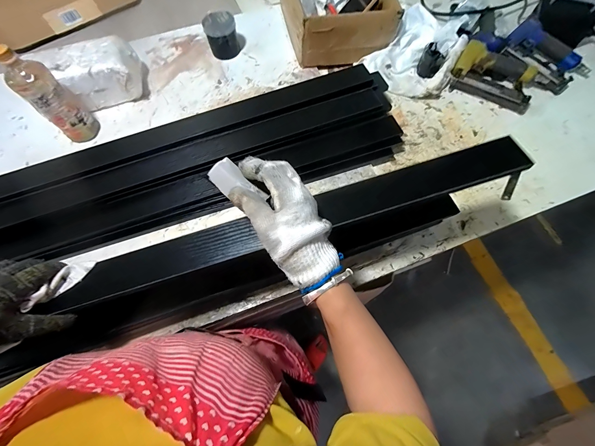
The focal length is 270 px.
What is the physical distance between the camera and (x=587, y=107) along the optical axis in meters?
0.655

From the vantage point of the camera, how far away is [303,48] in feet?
2.167

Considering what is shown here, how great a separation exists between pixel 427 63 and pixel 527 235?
1.230 metres

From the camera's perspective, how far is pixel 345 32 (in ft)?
2.135

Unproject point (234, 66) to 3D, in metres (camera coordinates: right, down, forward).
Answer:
(-0.174, -0.432, 0.736)

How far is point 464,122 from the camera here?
652 millimetres

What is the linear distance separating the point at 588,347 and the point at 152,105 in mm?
2161

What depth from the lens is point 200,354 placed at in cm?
25.8

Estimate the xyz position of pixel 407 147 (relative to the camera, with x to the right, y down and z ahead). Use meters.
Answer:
(0.259, -0.178, 0.626)

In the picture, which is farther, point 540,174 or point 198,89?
point 198,89

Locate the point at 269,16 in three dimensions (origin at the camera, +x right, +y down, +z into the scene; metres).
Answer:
(-0.086, -0.629, 0.811)

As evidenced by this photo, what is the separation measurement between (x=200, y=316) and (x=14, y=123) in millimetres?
746

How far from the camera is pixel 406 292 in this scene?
1363 millimetres

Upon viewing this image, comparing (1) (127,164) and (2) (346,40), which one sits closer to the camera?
(1) (127,164)

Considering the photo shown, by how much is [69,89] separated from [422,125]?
84.5 centimetres

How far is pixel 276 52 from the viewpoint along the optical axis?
0.749 meters

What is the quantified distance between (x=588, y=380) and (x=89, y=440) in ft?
6.357

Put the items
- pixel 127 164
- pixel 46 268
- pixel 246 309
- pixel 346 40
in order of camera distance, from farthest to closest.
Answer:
pixel 346 40
pixel 127 164
pixel 246 309
pixel 46 268

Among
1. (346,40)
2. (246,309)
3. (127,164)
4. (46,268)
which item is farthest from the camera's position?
(346,40)

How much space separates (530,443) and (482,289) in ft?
1.968

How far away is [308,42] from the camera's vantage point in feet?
2.132

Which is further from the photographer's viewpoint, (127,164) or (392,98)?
(392,98)

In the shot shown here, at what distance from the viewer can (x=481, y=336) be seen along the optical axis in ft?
3.996
